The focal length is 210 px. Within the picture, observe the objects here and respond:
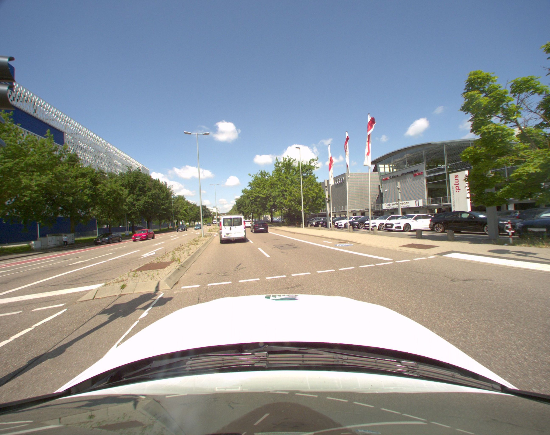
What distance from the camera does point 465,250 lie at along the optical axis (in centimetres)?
739

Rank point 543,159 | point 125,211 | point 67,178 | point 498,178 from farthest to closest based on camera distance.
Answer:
point 125,211 → point 67,178 → point 498,178 → point 543,159

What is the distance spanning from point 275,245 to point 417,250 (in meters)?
7.26

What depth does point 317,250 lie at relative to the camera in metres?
9.54

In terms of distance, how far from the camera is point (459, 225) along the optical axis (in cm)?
1298

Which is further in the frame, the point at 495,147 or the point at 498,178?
the point at 498,178

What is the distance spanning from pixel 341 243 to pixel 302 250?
125 inches

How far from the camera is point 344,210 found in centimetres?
4989

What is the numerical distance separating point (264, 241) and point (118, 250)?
1154 cm

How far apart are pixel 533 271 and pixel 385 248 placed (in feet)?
14.8

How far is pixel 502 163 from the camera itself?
7.33 metres

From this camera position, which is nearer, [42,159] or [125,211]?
[42,159]

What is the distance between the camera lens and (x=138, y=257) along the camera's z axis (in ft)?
35.4

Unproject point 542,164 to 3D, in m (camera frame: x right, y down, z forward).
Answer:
(8.18, -1.60, 6.38)

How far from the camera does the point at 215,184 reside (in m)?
48.9

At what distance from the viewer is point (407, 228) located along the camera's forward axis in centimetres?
1564

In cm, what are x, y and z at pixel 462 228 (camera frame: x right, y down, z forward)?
(1146, 74, 1284)

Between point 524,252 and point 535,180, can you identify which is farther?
point 535,180

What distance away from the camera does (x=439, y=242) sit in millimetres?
9119

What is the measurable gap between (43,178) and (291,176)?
1094 inches

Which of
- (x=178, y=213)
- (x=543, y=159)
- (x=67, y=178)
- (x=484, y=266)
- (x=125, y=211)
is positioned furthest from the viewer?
(x=178, y=213)

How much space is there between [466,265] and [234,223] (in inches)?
466

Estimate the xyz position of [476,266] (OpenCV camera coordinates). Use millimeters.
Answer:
(5249, 1304, 5452)
